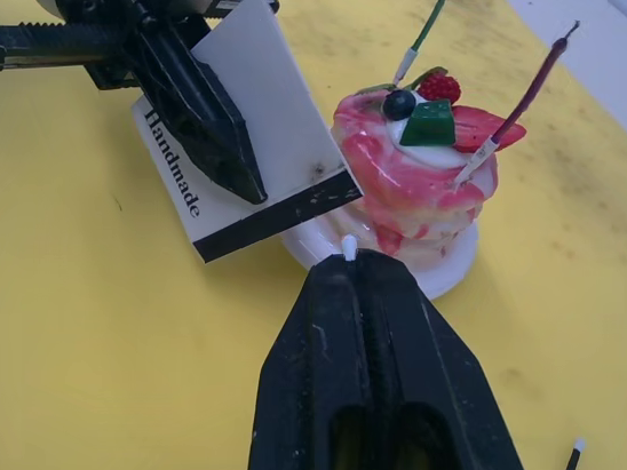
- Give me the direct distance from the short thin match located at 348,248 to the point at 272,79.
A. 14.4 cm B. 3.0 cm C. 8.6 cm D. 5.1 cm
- C
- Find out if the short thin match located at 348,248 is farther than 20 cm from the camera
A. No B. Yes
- A
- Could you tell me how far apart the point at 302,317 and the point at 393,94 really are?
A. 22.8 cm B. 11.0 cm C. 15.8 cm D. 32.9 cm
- C
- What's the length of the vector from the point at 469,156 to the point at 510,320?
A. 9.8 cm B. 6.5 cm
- A
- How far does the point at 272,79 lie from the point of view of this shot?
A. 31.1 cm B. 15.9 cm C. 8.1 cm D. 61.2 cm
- B
